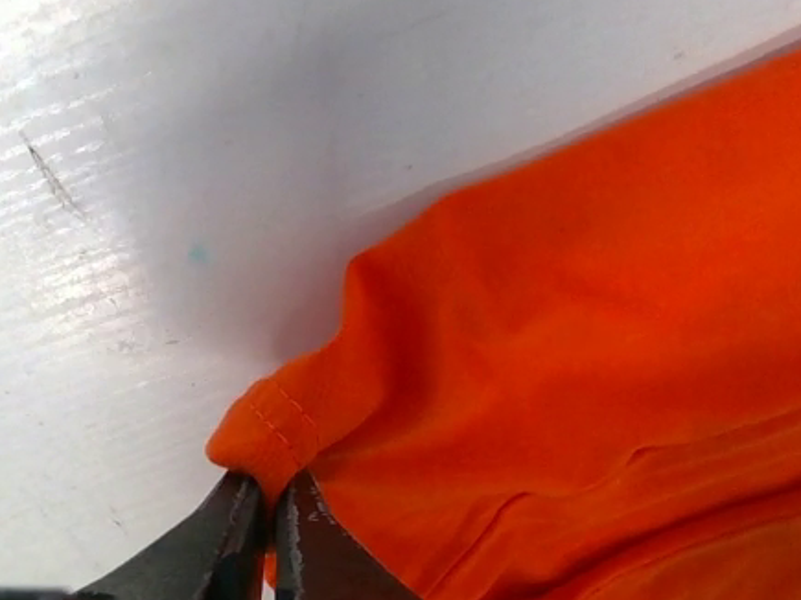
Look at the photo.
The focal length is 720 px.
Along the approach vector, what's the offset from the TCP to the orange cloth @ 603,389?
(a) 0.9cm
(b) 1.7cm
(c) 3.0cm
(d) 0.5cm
c
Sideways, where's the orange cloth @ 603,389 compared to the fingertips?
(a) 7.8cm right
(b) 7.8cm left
a
